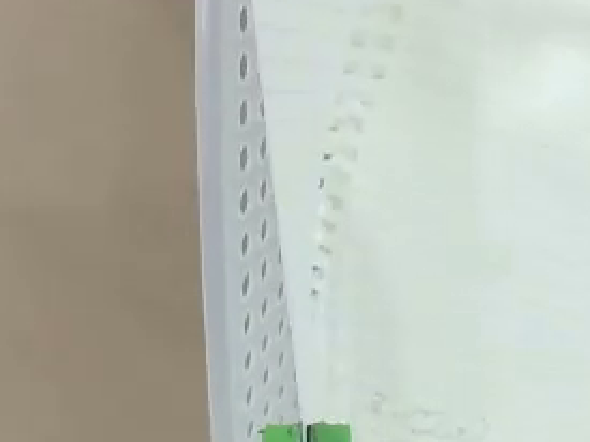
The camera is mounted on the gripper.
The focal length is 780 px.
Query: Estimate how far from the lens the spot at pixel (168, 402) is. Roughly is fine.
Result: About 32 centimetres.
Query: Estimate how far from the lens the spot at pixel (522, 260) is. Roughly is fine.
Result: About 23 centimetres.
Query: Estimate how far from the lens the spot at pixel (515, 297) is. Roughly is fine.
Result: About 24 centimetres.
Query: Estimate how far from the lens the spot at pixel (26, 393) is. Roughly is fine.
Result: About 34 centimetres.
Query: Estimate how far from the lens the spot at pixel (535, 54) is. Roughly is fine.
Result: About 21 centimetres.
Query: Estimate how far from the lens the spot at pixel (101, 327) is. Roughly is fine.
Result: About 32 centimetres.
